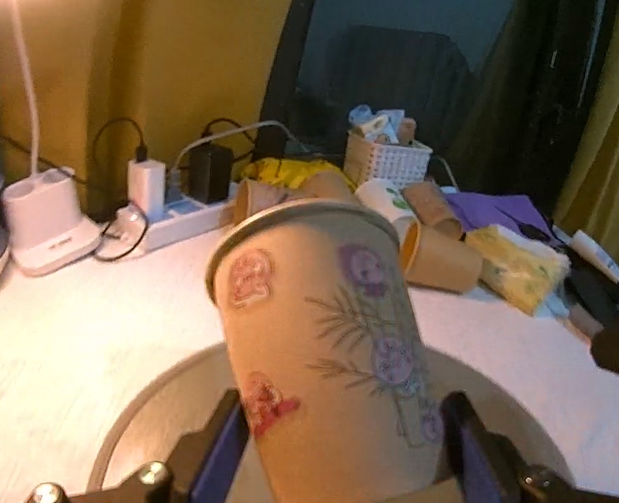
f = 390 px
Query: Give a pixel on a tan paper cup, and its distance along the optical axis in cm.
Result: 326,362, 10 centimeters
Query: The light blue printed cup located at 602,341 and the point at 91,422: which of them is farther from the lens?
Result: No light blue printed cup in view.
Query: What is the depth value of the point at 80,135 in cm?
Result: Approximately 36 centimeters.
